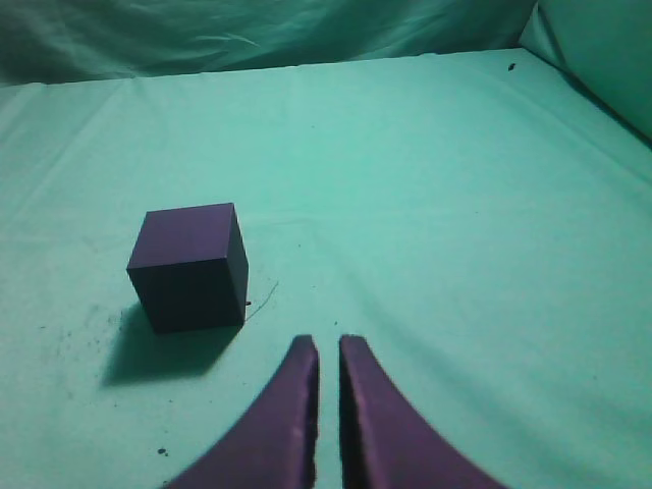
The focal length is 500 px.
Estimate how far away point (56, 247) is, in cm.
36.6
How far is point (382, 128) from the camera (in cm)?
49.6
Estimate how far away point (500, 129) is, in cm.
47.4
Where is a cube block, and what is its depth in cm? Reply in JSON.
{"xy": [191, 265], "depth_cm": 26.4}
